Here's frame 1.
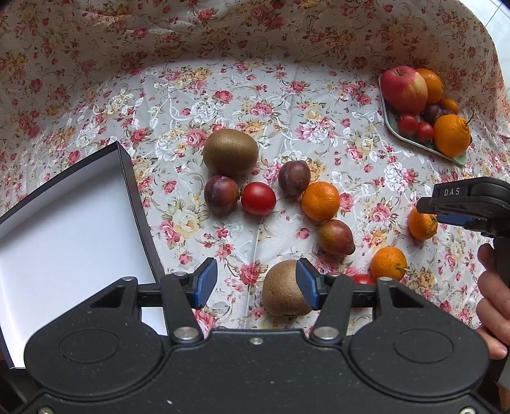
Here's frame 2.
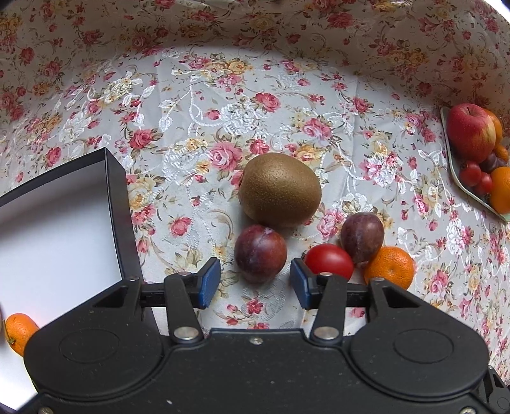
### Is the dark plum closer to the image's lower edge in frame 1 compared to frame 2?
no

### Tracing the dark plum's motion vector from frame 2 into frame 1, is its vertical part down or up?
up

